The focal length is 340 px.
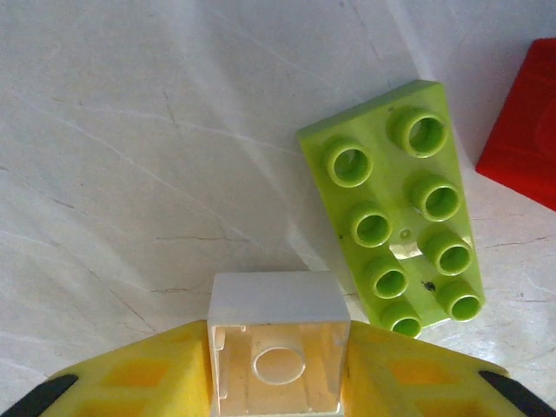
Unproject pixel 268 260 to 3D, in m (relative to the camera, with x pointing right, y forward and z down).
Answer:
(-0.001, 0.094, 0.014)

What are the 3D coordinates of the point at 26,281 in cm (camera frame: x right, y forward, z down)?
(-6.8, 9.3, 2.0)

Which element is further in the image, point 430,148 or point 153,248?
point 153,248

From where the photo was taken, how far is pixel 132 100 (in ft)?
0.249

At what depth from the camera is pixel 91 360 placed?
6.8 cm

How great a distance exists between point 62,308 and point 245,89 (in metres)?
0.081

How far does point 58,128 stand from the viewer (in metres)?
0.077

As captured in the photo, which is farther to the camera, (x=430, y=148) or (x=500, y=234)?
(x=500, y=234)

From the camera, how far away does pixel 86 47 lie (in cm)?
7.1

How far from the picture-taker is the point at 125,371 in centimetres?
6.9

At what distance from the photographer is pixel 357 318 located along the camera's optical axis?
0.104 m

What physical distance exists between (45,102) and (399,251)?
89mm

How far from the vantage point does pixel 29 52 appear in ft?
0.232

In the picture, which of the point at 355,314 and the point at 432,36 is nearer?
the point at 432,36

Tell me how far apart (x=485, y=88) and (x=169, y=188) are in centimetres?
7.9

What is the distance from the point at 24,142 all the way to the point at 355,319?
100 millimetres

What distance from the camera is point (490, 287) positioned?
10.3 centimetres

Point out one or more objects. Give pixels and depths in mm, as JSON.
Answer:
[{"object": "cream brick", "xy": [276, 304], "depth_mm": 82}, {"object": "lime brick", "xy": [400, 226], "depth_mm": 80}]
